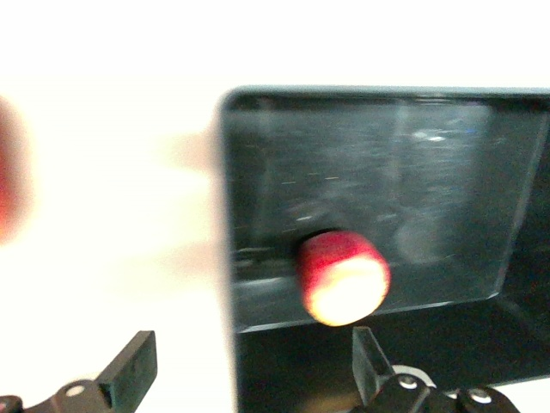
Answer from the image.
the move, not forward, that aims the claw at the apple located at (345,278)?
Right: 6.2 centimetres; up: 0.2 centimetres

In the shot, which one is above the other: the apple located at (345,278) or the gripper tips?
The apple located at (345,278)

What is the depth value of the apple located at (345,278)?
25.6 centimetres

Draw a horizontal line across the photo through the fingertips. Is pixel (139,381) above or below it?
Below

